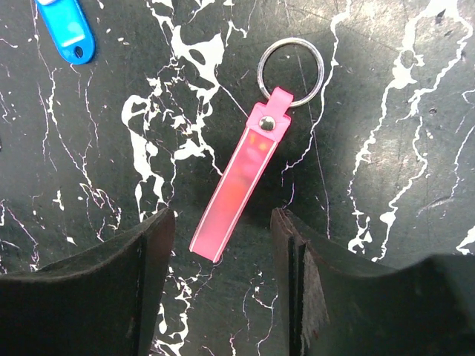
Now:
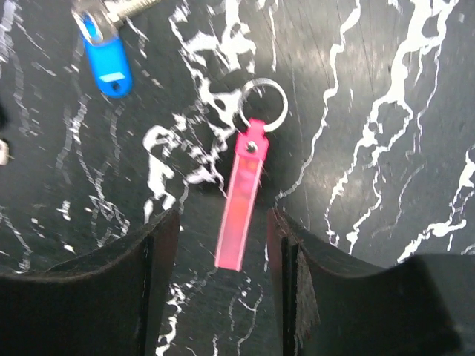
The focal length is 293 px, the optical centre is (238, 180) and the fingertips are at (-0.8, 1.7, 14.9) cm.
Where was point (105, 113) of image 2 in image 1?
[74, 85]
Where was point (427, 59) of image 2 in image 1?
out of view
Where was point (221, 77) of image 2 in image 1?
[192, 18]
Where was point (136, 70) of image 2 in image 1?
[97, 26]
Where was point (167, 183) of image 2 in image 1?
[152, 162]
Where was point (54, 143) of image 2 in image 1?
[34, 127]
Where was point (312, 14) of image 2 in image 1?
out of view
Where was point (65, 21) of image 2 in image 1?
out of view
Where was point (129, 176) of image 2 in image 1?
[112, 158]
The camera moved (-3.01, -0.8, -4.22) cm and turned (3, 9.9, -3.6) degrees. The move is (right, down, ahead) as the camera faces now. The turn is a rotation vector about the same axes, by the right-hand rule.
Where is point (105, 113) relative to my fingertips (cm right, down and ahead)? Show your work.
Match in image 1: (74, 85)
Lens distortion: small
Corrected for the turn = (74, 85) rotated by (-3, -9.9, 3.6) degrees = (10, 79)
Disparity in x = 10 - 105 = -95 px
Pixels from centre = 10 - 238 = -228 px
Depth = (focal length * move right - pixels from centre * move ahead) / disparity = (293 * (-3.01) - (-228) * (-4.22)) / (-95) = (-881.93 - 962.16) / (-95) = -1844.09 / (-95) = 19.4 cm
Right of the camera = (x - centre x) * depth / focal length = (105 - 238) * 19.4 / 293 = -8.8 cm
Down from the camera = (y - centre y) * depth / focal length = (113 - 180) * 19.4 / 293 = -4.4 cm
From the fingertips = (right, down, depth) - fingertips = (-8.8, -4.4, 19.4) - (-0.8, 1.7, 14.9) = (-8.0, -6.1, 4.5) cm
Between the fingers? no
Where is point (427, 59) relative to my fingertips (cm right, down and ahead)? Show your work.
Match in image 1: out of view, so can't triangulate
Depth ~ 16.1 cm
Right of the camera ~ 10.6 cm
Down from the camera ~ -6.8 cm
From the fingertips = (right, down, depth) - fingertips = (10.6, -6.8, 16.1) - (-0.8, 1.7, 14.9) = (11.4, -8.5, 1.2) cm
Between the fingers? no
